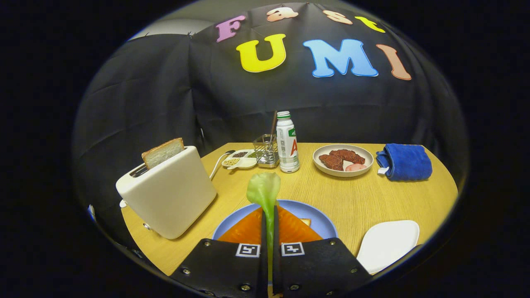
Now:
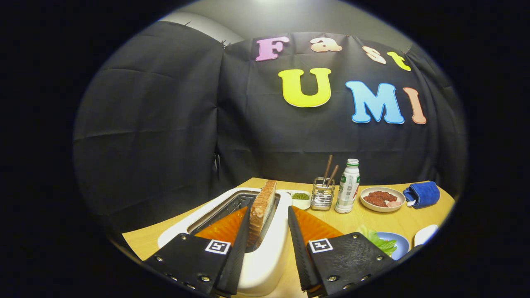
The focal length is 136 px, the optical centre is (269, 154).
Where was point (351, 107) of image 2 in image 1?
[310, 64]
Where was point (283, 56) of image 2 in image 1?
[241, 32]
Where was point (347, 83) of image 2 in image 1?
[304, 43]
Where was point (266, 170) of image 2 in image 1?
[237, 134]
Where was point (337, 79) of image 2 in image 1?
[293, 41]
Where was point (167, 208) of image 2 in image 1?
hidden
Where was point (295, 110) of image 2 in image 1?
[255, 76]
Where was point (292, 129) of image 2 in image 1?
[253, 94]
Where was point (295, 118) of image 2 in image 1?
[255, 83]
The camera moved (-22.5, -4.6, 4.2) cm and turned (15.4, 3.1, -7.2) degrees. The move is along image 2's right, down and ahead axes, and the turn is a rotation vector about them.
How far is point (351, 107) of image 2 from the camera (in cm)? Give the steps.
Same point in image 1: (310, 64)
Lens distortion: too large to triangulate
Estimated depth ≈ 61.4 cm
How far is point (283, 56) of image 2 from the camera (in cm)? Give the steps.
Same point in image 1: (241, 32)
Lens distortion: too large to triangulate
Estimated depth ≈ 72.7 cm
